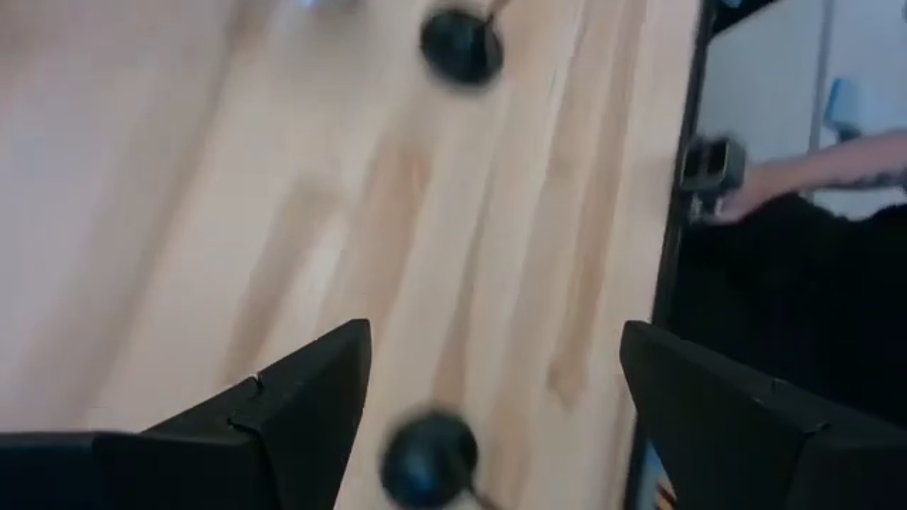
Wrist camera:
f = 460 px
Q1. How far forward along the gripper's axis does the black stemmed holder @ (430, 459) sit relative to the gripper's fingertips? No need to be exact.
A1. approximately 15 centimeters

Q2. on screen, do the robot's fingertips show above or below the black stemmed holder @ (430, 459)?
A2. above

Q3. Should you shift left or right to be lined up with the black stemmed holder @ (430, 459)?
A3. left

